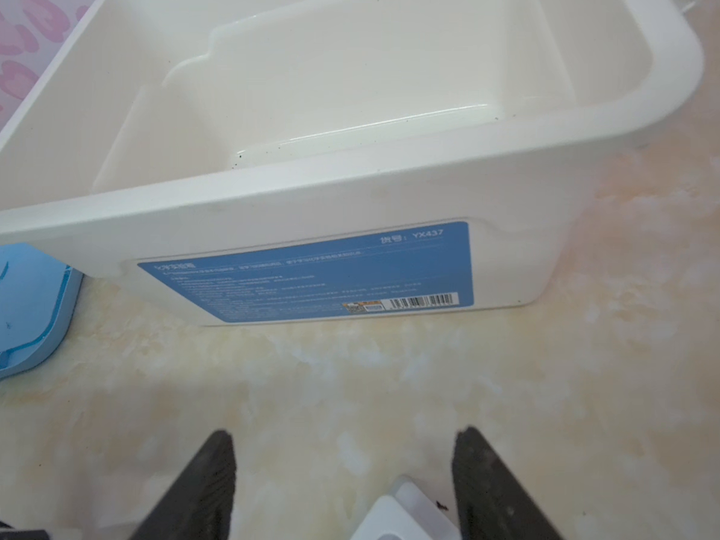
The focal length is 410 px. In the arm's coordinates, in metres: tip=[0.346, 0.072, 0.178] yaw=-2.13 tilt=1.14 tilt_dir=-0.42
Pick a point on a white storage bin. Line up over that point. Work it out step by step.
White storage bin: pixel (547, 208)
Where the gripper would land: (424, 506)
Offset right in the image ~ 0.077 m
Offset up in the image ~ 0.087 m
Image right, in the arm's axes = (cos(yaw), sin(yaw)) = (cos(-2.13), sin(-2.13)) = (-0.531, -0.848)
Image up, in the arm's axes = (-sin(yaw), cos(yaw)) = (0.848, -0.531)
Move = offset right * image right + offset up * image up = 0.077 * (-0.531, -0.848) + 0.087 * (0.848, -0.531) = (0.033, -0.111) m
New position = tip + move = (0.346, 0.072) + (0.033, -0.111) = (0.379, -0.039) m
Distance to move = sqrt(0.033**2 + (-0.111)**2) = 0.116 m
Lined up before moving (within 0.02 m)? 0.116 >= 0.02, so no
